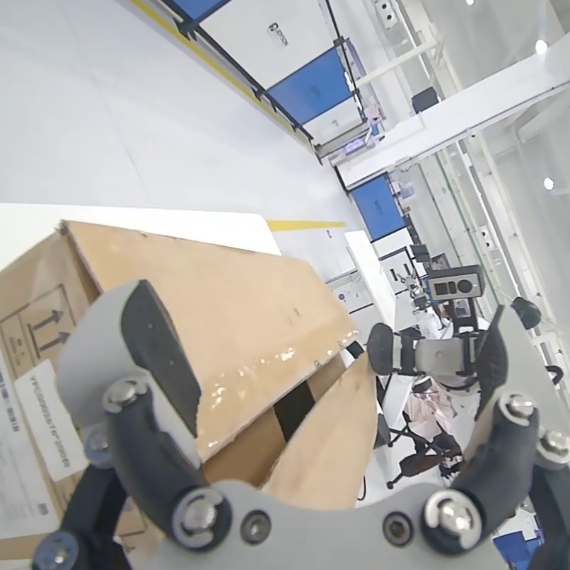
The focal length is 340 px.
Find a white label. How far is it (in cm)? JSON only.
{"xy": [58, 441], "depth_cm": 15.2}
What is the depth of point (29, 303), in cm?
15.6
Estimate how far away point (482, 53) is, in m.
5.273
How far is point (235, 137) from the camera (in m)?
2.732
